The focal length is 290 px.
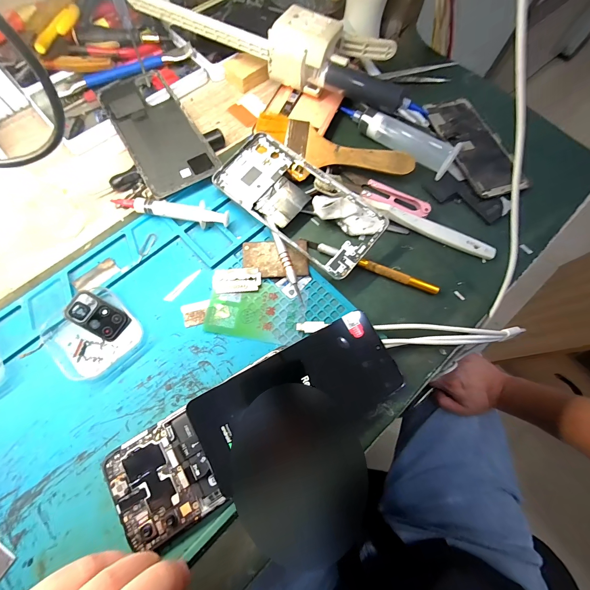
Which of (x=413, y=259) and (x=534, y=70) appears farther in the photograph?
(x=534, y=70)

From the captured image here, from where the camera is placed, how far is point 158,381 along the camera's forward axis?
0.24 metres

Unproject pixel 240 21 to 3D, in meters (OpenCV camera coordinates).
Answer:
(-0.071, -0.354, 0.381)

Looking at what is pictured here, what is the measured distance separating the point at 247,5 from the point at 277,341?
1.461ft

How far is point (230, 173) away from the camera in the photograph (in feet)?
0.96

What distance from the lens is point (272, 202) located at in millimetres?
288

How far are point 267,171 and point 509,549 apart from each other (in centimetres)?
56.9

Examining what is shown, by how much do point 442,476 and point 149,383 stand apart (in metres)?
0.44

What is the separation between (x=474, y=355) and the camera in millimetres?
475

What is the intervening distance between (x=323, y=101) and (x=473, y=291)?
0.26 m

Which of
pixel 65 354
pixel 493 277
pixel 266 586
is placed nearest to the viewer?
pixel 65 354

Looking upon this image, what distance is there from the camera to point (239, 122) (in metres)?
0.34

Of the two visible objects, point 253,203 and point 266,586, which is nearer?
point 253,203

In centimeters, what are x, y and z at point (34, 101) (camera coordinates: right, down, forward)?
(-28.8, -21.5, 32.7)

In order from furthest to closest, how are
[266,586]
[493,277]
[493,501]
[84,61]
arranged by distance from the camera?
[493,501]
[266,586]
[84,61]
[493,277]

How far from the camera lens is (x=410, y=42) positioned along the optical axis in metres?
0.38

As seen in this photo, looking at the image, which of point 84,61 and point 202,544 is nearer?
point 202,544

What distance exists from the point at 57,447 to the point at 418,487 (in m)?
0.47

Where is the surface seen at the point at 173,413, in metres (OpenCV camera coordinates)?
(-0.094, 0.092, 0.229)

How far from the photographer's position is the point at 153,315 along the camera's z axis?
0.26 meters

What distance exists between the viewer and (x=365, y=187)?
0.31 meters

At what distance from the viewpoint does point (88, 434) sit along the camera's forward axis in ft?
0.74

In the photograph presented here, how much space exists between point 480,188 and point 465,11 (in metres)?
0.87
